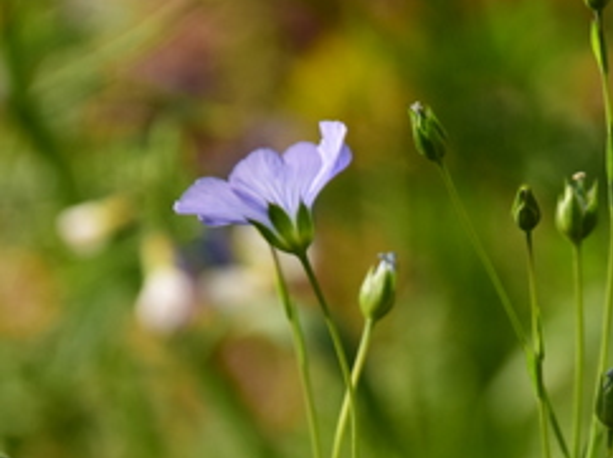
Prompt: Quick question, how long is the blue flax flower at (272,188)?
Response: Around 0.023 meters.

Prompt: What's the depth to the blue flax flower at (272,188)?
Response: Around 0.276 meters.

